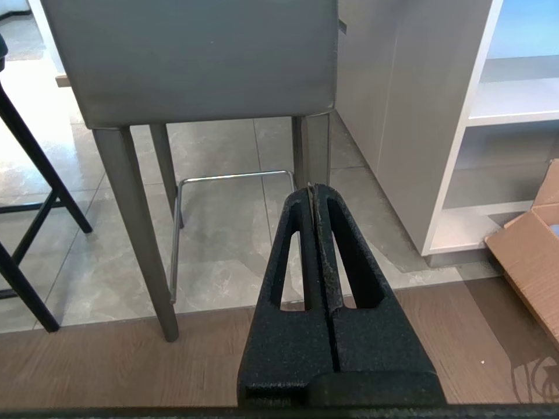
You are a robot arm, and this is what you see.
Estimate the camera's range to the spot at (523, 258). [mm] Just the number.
826
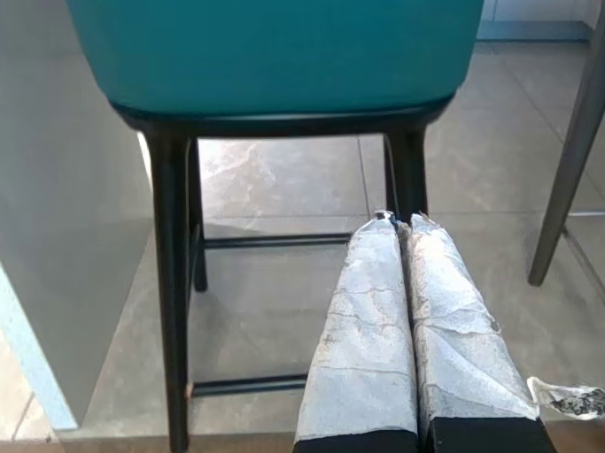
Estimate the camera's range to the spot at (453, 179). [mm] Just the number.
1545
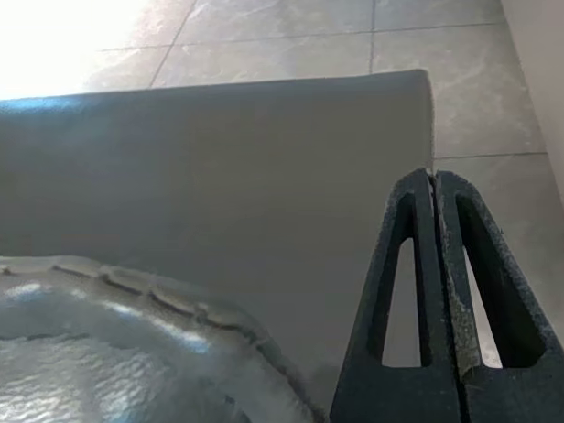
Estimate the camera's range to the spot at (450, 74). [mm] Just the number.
1503
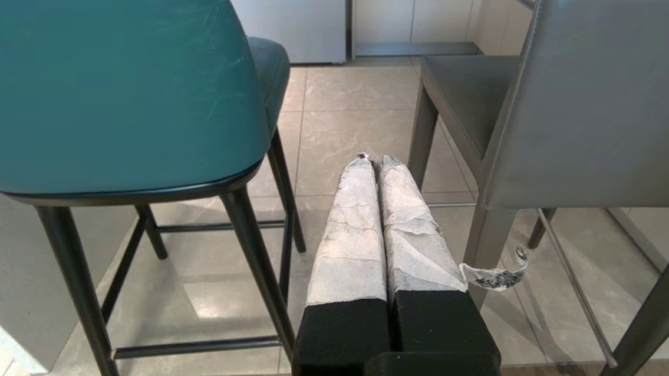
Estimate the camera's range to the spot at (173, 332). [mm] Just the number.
935
